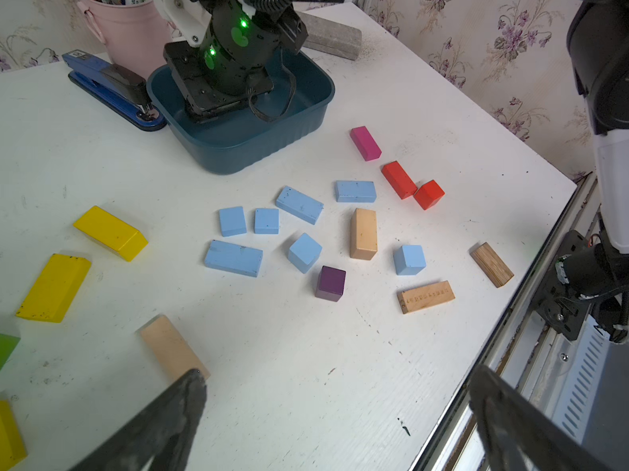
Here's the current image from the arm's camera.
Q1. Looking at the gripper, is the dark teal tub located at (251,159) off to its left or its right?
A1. left

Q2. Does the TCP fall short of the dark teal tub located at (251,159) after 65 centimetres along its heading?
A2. no

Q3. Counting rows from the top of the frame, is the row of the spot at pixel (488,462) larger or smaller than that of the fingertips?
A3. larger

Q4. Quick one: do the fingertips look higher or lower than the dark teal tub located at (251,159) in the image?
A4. lower

